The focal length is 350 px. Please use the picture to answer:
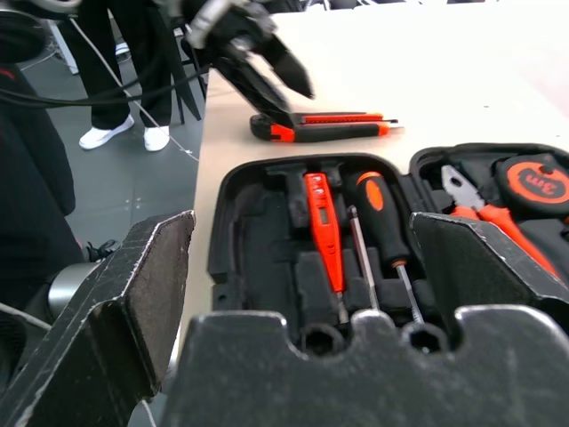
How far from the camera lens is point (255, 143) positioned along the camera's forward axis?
0.352 metres

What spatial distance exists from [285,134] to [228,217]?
5.00 inches

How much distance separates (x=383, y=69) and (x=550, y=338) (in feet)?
1.523

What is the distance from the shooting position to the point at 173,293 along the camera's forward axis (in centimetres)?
8.1

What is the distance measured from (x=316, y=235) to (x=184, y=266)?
0.517 feet

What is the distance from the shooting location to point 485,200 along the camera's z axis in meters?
0.263

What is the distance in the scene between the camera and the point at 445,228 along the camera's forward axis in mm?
83

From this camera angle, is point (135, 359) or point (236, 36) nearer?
point (135, 359)

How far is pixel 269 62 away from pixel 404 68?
19.8cm

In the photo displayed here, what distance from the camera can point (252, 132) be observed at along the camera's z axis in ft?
1.167

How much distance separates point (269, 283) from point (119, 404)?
6.96 inches

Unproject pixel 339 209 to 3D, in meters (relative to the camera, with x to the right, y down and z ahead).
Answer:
(0.044, -0.002, 0.267)

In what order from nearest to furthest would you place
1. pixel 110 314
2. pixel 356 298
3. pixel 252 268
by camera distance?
pixel 110 314, pixel 356 298, pixel 252 268

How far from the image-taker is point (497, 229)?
73mm

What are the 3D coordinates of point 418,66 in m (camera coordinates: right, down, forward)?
(0.179, -0.190, 0.460)

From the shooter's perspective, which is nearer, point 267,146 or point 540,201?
point 540,201

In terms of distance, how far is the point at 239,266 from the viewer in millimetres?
238

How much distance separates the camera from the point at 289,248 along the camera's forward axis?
0.833ft

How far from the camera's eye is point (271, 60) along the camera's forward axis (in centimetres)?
36.1

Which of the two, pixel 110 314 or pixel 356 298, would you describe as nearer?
pixel 110 314

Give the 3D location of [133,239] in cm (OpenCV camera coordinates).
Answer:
(-3.0, 0.6, 7.1)

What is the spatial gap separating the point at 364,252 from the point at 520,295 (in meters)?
0.173

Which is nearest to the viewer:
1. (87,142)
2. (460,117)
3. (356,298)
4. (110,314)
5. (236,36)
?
(110,314)
